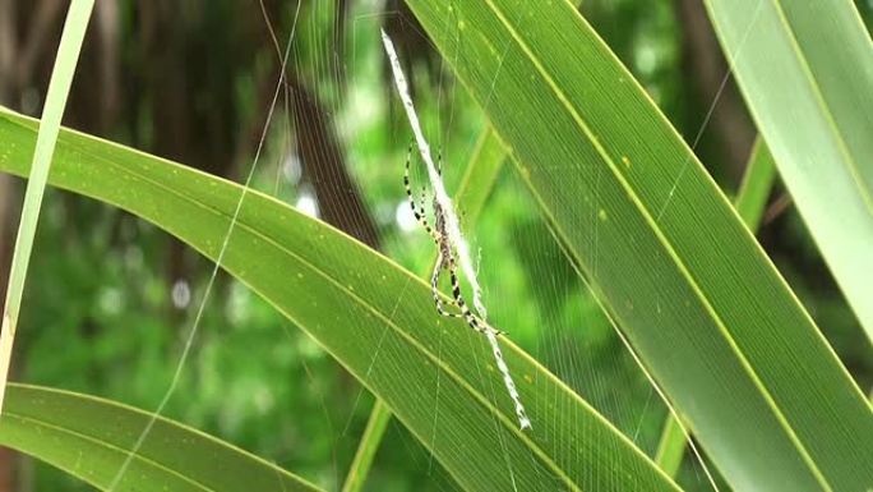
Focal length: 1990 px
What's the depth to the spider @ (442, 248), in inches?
About 19.7 in.
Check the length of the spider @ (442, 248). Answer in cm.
Around 5.0 cm long.
